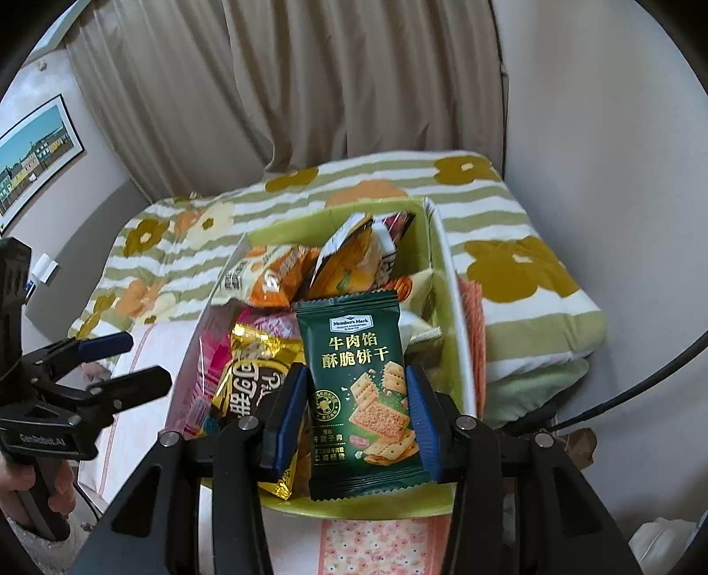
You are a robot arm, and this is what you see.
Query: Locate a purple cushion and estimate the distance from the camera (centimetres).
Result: I can't see the purple cushion here.
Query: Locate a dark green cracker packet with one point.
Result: (359, 389)
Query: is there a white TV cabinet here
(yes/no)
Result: No
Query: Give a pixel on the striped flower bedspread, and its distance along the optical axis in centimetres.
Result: (522, 266), 49 centimeters
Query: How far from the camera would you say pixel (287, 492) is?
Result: 13 centimeters
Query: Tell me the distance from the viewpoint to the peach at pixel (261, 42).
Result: I can't spot any peach.
